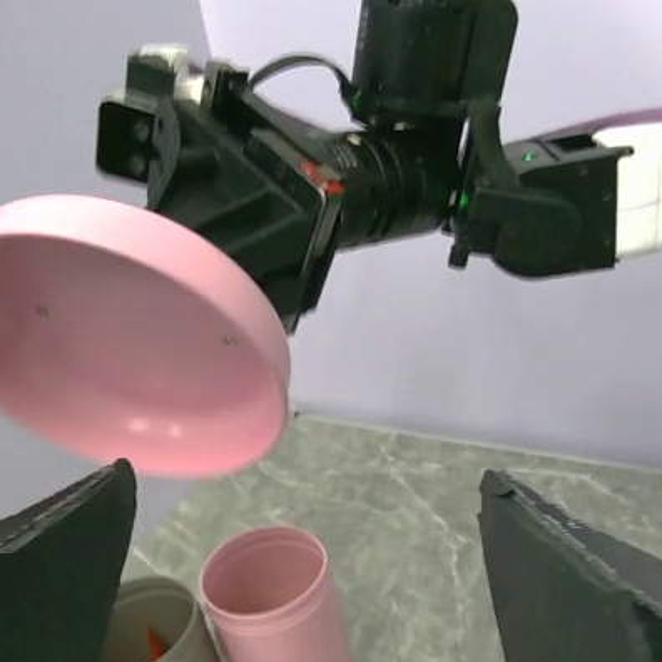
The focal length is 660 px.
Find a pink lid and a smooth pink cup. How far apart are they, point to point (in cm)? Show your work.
Pink lid: pixel (94, 318), depth ≈ 21.7 cm
Smooth pink cup: pixel (269, 592), depth ≈ 61.4 cm
Gap in the image plane ≈ 20.5 cm
Depth gap = 61.4 − 21.7 = 39.7 cm
Straight-line distance = √(gap in the image plane² + depth gap²) = √(20.5² + 39.7²) = 44.7 cm
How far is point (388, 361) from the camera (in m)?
0.960
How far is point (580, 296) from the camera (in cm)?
77.6
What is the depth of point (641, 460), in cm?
84.9
